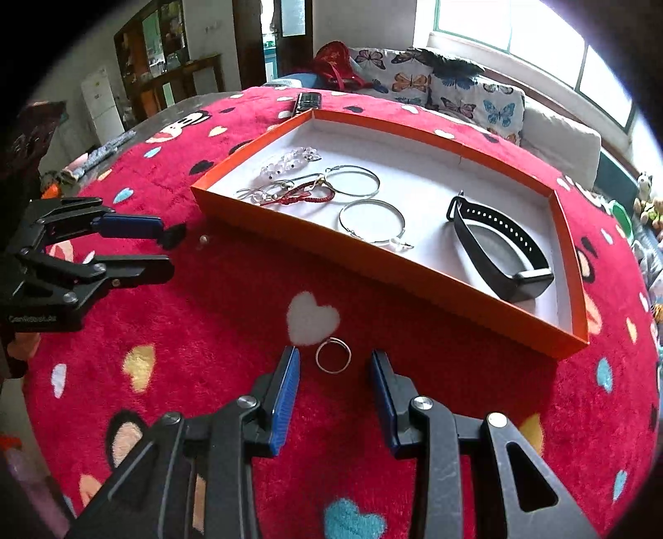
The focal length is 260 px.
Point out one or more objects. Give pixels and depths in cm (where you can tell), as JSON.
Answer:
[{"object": "ring", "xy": [332, 355]}, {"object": "orange tray", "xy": [572, 340]}, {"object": "red blanket", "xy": [207, 332], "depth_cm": 13.4}]

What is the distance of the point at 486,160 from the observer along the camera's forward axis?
21.0 cm

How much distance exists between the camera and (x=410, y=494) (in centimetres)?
8.7

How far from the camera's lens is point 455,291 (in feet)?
0.396

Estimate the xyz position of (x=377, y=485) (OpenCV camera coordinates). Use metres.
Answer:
(0.021, 0.093, 0.091)

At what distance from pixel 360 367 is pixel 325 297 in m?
0.046

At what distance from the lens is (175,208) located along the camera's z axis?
0.206m

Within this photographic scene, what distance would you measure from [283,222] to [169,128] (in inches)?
17.25

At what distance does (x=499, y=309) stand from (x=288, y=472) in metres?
0.132

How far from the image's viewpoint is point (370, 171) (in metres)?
0.217

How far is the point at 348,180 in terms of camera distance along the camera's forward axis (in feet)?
0.686

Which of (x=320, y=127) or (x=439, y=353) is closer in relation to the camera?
(x=439, y=353)

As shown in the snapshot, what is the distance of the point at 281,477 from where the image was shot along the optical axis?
0.093 metres

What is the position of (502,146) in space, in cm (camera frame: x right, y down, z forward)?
(27.9, -22.9, 30.2)

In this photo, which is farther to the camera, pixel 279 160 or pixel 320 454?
pixel 279 160

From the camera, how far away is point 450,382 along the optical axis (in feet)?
0.386

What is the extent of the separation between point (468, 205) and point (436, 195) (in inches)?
1.43

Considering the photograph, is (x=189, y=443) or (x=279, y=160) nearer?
(x=189, y=443)
